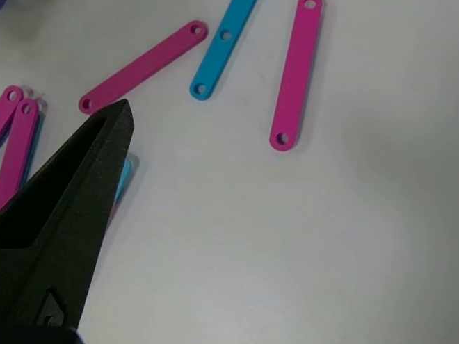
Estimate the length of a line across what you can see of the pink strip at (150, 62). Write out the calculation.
Physical size ~ 13.3 cm
Opposite edges: (81, 111), (205, 24)
Size in the image = sqrt((205 - 81)**2 + (111 - 24)**2) = 151 px
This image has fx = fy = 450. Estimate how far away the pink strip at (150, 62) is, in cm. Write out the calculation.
Distance = focal length * physical size / size in the image = 450 * 13.3 / 151 = 39.6 cm
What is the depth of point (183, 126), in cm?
37.8
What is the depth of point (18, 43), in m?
0.42
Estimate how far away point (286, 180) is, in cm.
35.5
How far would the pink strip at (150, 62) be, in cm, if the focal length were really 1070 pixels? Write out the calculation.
Distance = focal length * physical size / size in the image = 1070 * 13.3 / 151 = 94.2 cm
